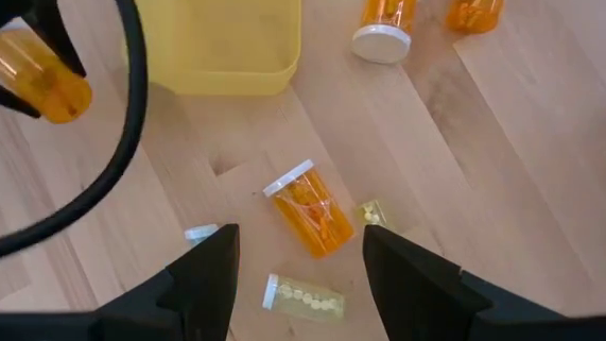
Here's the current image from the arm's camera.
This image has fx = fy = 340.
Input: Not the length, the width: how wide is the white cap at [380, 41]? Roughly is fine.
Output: 0.04m
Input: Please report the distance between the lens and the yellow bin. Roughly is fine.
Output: 0.31m
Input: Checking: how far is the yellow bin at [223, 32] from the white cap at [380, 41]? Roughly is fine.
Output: 0.14m
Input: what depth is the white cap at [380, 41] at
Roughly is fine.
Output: 0.27m
